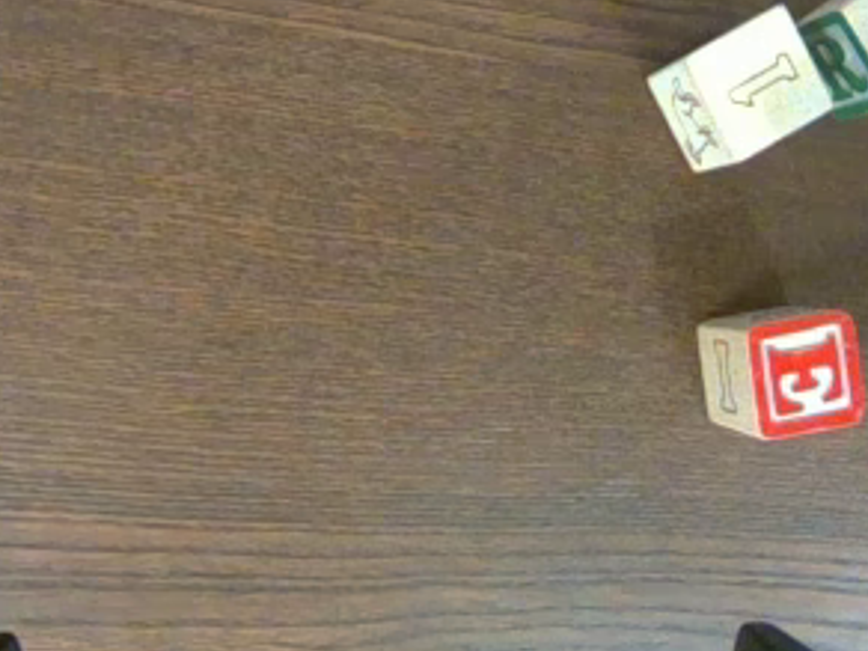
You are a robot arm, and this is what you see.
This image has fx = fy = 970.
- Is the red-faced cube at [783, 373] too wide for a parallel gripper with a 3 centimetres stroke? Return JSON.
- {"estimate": true}
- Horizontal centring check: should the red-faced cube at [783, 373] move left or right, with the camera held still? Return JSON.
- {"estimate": "left"}
